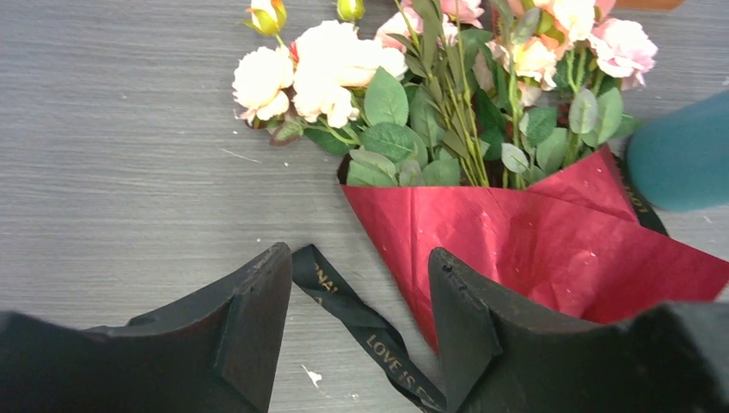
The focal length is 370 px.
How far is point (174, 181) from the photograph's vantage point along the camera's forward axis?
328mm

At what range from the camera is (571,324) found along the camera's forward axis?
6.7cm

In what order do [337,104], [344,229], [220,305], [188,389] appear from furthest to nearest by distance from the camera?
[344,229], [337,104], [220,305], [188,389]

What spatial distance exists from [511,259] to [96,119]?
0.370 meters

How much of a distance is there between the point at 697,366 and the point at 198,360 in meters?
0.068

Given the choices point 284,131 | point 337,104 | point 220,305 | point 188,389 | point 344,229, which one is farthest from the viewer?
point 344,229

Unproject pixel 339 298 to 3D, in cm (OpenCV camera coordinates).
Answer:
(-2.0, 7.5, 31.4)

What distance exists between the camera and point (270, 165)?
33.9cm

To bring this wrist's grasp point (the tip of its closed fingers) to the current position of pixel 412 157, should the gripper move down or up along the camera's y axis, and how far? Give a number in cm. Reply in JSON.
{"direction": "up", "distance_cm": 5.8}

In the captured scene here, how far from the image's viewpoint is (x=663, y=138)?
1.094 ft

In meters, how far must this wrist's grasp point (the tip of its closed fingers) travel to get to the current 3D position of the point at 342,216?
0.191

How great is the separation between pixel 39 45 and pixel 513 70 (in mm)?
424

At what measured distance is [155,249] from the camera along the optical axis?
1.042 feet

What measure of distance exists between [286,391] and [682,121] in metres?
0.413

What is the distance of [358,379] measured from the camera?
31.9 centimetres

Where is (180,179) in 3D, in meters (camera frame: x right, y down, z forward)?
(-0.164, -0.026, 0.329)

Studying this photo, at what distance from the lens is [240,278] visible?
0.342ft

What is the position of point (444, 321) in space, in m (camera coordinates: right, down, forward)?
(0.025, 0.035, 0.116)

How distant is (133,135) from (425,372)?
0.334m

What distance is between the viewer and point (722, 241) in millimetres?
375

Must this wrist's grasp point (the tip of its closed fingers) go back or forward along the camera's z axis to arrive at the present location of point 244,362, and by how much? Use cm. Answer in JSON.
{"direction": "back", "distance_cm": 6.0}

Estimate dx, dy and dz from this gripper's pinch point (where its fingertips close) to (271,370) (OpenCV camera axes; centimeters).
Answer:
(-2.6, 3.2, -3.5)

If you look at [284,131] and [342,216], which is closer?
[284,131]

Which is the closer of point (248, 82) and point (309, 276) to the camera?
point (248, 82)

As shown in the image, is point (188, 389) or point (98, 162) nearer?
point (188, 389)

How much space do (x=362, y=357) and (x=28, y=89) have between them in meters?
0.379

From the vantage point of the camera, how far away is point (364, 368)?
1.055 feet
